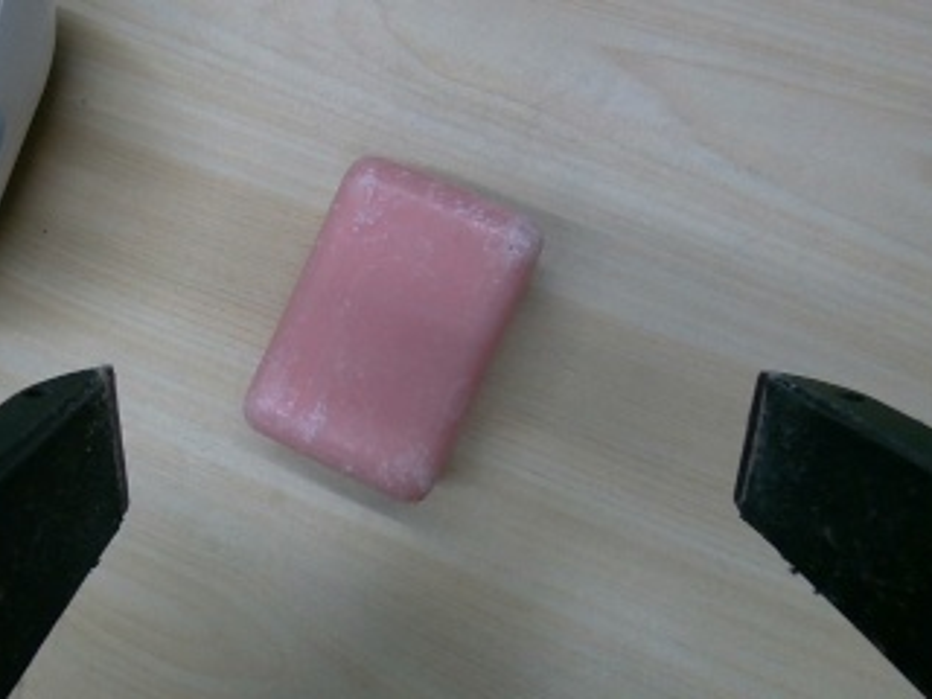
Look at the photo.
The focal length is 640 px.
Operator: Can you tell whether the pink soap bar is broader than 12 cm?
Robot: no
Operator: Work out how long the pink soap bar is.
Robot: approx. 7.6 cm
